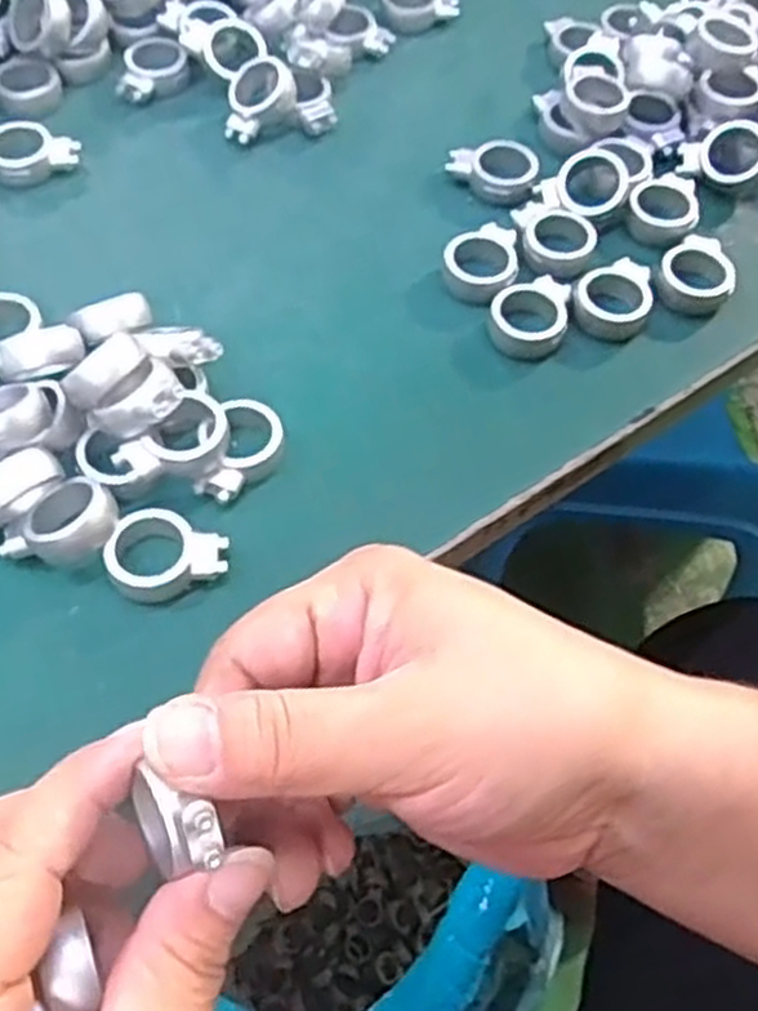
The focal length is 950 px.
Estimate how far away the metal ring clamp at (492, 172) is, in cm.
36.0
